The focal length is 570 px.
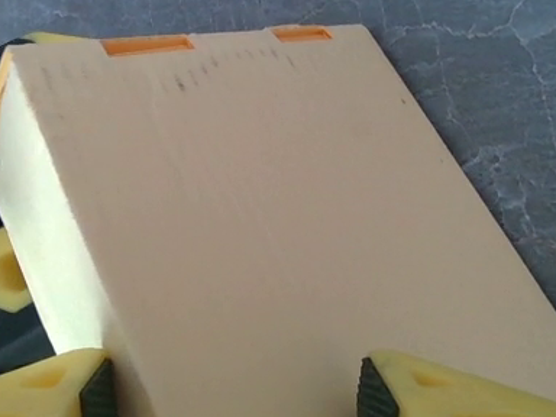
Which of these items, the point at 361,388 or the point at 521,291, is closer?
the point at 361,388

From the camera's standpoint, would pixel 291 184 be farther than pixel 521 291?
No

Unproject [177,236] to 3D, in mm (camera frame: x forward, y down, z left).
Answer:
(91, 4, 16)

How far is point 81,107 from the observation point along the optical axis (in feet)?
0.30

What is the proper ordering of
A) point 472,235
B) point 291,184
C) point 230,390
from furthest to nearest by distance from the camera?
1. point 472,235
2. point 291,184
3. point 230,390

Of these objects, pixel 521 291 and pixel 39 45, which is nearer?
pixel 39 45

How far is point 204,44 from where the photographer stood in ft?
0.38

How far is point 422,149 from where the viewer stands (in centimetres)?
14.1

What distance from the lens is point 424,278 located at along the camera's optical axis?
118 millimetres

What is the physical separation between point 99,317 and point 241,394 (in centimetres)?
2.4

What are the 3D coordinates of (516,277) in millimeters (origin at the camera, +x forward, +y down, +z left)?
(138, 16, -56)

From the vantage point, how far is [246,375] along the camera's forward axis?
8.8 cm

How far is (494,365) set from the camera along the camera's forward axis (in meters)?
0.12

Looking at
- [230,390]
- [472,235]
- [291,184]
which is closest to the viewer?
[230,390]

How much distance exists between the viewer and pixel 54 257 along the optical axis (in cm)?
9.5

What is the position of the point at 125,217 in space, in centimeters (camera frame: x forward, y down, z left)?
(8.8, 0.1, 2.4)

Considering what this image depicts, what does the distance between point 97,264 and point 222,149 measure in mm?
33

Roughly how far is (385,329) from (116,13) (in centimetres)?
19.3

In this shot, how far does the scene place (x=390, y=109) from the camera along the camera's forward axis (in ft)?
0.47

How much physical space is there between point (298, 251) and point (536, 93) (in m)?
0.07

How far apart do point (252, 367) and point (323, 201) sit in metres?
0.04

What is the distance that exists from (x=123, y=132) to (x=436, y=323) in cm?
7.0

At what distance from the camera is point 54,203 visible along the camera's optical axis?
0.292 ft
